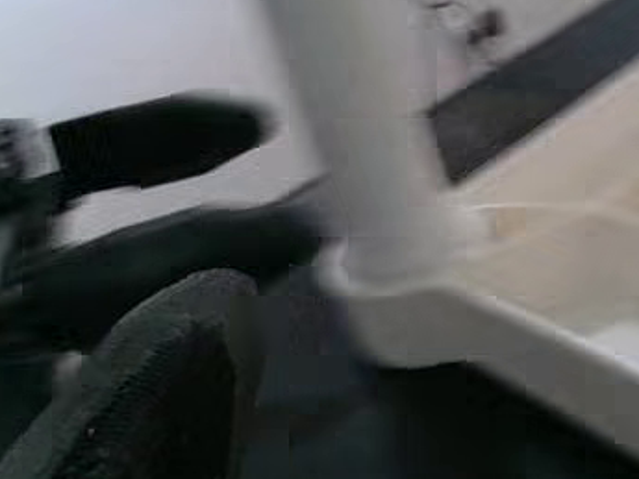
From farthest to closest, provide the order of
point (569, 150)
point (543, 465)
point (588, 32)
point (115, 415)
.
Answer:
point (588, 32) → point (569, 150) → point (543, 465) → point (115, 415)

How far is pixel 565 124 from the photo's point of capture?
285mm

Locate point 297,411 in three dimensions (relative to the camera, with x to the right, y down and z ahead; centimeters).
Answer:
(-0.6, 5.5, 24.5)

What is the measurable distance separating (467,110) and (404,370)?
0.580 feet

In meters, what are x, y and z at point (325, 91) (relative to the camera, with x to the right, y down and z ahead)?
(0.002, -0.044, 0.221)

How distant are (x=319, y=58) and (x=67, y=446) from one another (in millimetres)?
168

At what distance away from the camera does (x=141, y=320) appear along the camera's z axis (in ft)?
0.269

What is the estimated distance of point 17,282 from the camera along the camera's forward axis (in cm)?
18.7

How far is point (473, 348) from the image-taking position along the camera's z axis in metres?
0.226

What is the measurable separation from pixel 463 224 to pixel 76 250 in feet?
0.386

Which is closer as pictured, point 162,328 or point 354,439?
point 162,328

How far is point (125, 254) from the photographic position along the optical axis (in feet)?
0.614

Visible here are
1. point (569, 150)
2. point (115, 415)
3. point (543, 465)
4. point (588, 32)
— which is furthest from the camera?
point (588, 32)

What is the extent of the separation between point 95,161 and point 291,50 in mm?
84

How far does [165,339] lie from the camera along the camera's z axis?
78mm

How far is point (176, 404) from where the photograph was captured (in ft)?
0.248

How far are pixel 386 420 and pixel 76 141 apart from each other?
0.445 feet

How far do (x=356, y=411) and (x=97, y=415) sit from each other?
0.571 ft

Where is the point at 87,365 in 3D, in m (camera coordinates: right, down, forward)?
(-0.022, 0.012, 0.076)

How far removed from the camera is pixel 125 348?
77mm

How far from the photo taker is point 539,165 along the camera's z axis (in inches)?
10.74

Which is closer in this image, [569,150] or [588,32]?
[569,150]

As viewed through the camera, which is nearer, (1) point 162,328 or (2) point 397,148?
(1) point 162,328
